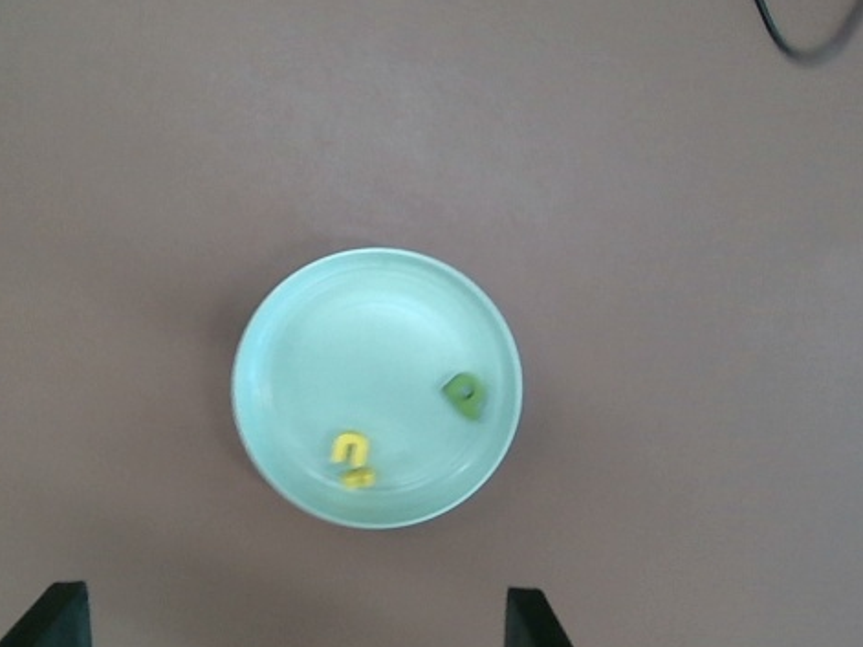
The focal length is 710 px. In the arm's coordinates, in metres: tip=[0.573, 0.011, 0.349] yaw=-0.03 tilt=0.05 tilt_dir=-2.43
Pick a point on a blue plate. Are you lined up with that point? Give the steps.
Blue plate: pixel (356, 345)
Spot straight below the gripper: (348, 359)
Offset right in the picture ≈ 0.006 m
Offset up in the picture ≈ 0.010 m
Picture right, in the arm's axes = (cos(yaw), sin(yaw)) = (cos(-0.03), sin(-0.03)) = (1.000, -0.030)
Picture up, in the arm's axes = (-sin(yaw), cos(yaw)) = (0.030, 1.000)
Move = offset right · picture right + offset up · picture up = 0.006 · (1.000, -0.030) + 0.010 · (0.030, 1.000) = (0.006, 0.010) m
Target = tip + move = (0.573, 0.011) + (0.006, 0.010) = (0.579, 0.021) m
Distance to move = √(0.006² + 0.010²) = 0.012 m
Lined up (within 0.02 m)? 0.012 < 0.02, so yes
